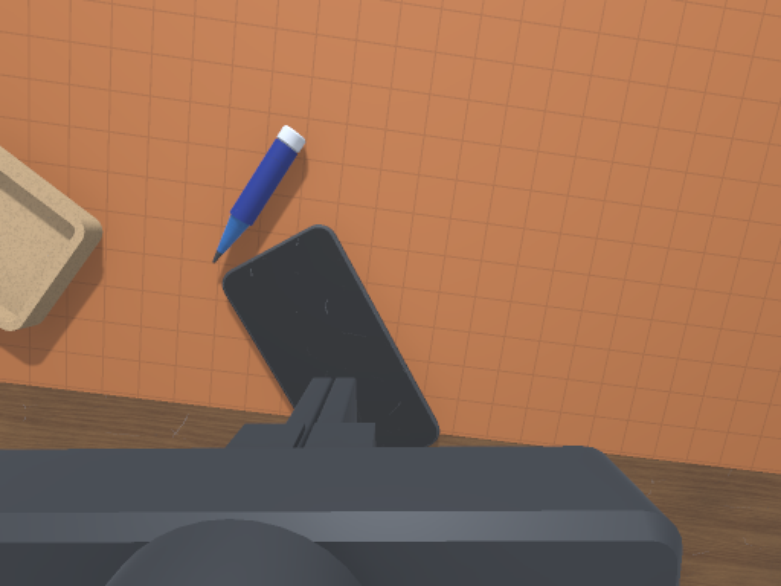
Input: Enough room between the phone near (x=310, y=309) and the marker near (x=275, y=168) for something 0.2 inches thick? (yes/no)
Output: Yes
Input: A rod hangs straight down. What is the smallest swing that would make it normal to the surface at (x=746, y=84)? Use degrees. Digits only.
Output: 0
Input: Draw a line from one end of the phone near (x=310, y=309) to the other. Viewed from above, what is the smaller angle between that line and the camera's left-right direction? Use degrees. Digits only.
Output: 62
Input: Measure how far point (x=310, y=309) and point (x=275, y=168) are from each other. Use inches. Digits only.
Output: 3.2
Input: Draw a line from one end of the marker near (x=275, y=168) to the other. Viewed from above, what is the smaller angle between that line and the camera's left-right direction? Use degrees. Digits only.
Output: 55
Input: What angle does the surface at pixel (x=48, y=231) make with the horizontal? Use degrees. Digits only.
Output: 0
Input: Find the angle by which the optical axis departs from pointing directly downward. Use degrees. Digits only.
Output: 8
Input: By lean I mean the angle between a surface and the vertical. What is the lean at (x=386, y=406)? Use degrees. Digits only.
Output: 90
